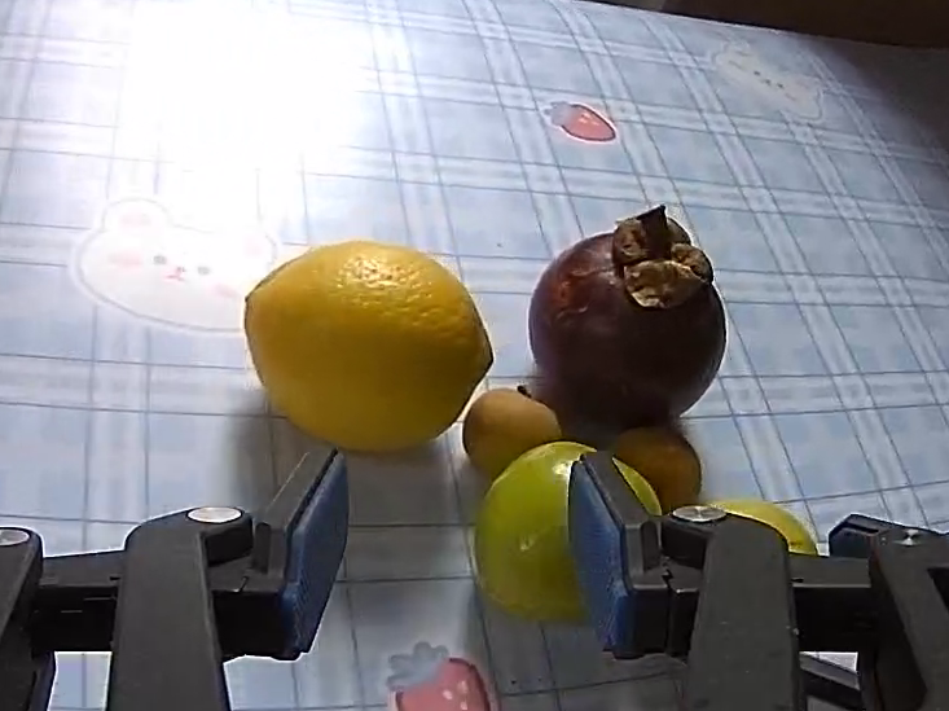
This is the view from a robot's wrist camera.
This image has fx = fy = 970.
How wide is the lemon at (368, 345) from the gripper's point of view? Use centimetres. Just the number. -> 5.7
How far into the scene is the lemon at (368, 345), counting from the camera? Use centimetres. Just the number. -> 23.2
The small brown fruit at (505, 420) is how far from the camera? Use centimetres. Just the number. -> 26.0
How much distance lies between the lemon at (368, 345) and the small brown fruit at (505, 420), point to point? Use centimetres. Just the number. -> 5.0
